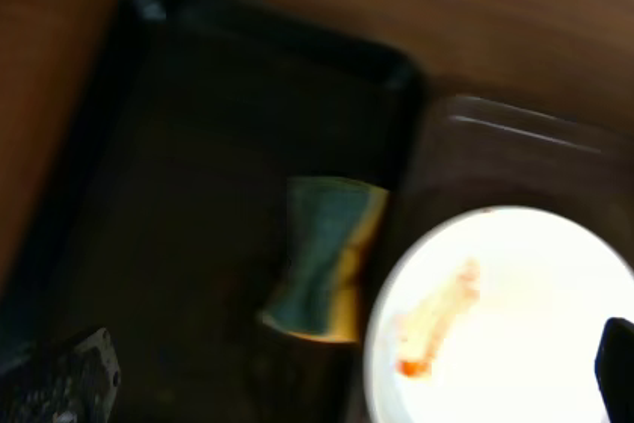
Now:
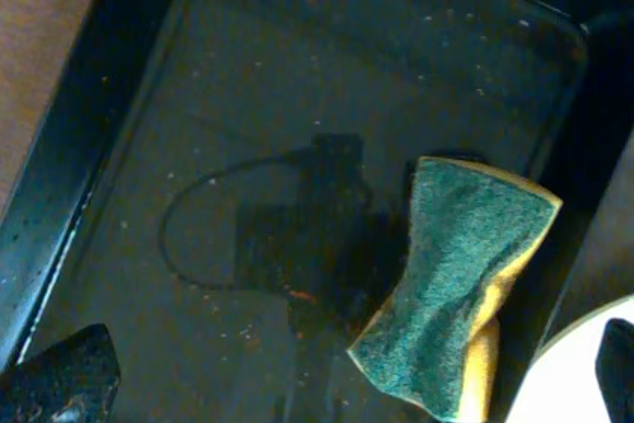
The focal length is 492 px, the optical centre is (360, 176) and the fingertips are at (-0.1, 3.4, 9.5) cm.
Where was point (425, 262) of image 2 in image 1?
[303, 242]
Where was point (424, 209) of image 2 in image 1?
[296, 208]
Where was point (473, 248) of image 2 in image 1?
[329, 226]
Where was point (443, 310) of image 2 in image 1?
[316, 269]
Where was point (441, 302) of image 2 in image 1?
[315, 264]
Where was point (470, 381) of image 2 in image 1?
[340, 314]
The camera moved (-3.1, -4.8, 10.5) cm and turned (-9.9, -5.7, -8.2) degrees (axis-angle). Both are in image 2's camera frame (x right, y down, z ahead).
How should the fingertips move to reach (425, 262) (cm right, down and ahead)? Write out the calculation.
Same point in image 1: (303, 242)
Lens distortion: small
Without the rotation = (303, 242) rotated by (9.9, 5.7, 8.2) degrees = (350, 151)
Parallax in y = 151 − 262 = -111 px
Pixels from centre = 151 − 176 = -25 px
Depth = (focal length × move down − pixels from centre × move ahead) ÷ parallax = (492 × (-4.8) − (-25) × 10.5) ÷ (-111) = (-2361.6 − (-262.5)) ÷ (-111) = -2099.1 ÷ (-111) = 18.9 cm
Right of the camera = (x − centre x) × depth ÷ focal length = (425 − 360) × 18.9 ÷ 492 = 2.5 cm
Down from the camera = (y − centre y) × depth ÷ focal length = (262 − 176) × 18.9 ÷ 492 = 3.3 cm
Offset = (right, down, depth) − fingertips = (2.5, 3.3, 18.9) − (-0.1, 3.4, 9.5) = (2.6, -0.1, 9.4) cm
Between the fingers? no
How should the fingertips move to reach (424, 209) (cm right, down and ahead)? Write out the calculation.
Same point in image 1: (296, 208)
Lens distortion: small
Without the rotation = (296, 208) rotated by (9.9, 5.7, 8.2) degrees = (347, 117)
Parallax in y = 117 − 209 = -92 px
Pixels from centre = 117 − 176 = -59 px
Depth = (focal length × move down − pixels from centre × move ahead) ÷ parallax = (492 × (-4.8) − (-59) × 10.5) ÷ (-92) = (-2361.6 − (-619.5)) ÷ (-92) = -1742.1 ÷ (-92) = 18.9 cm
Right of the camera = (x − centre x) × depth ÷ focal length = (424 − 360) × 18.9 ÷ 492 = 2.5 cm
Down from the camera = (y − centre y) × depth ÷ focal length = (209 − 176) × 18.9 ÷ 492 = 1.3 cm
Offset = (right, down, depth) − fingertips = (2.5, 1.3, 18.9) − (-0.1, 3.4, 9.5) = (2.6, -2.1, 9.4) cm
Between the fingers? no
